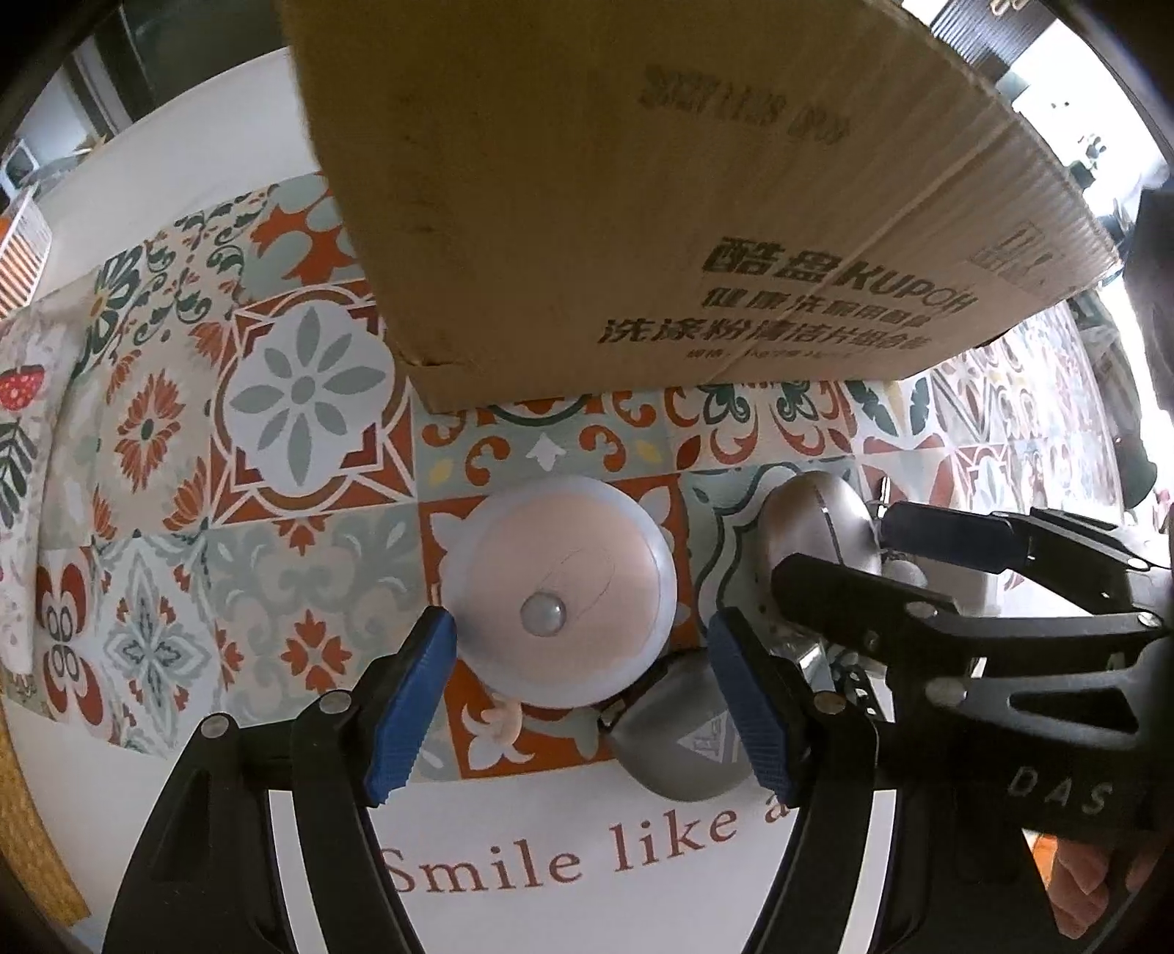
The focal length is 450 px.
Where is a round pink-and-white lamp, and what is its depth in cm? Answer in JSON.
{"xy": [560, 591], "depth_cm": 11.8}
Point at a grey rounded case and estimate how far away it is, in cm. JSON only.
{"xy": [679, 742], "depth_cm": 12.2}
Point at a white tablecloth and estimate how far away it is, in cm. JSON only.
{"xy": [514, 867], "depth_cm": 13.0}
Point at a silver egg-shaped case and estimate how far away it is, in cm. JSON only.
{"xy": [815, 529], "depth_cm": 14.2}
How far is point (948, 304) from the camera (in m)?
0.098
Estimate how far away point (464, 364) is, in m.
0.115
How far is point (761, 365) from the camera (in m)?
0.150
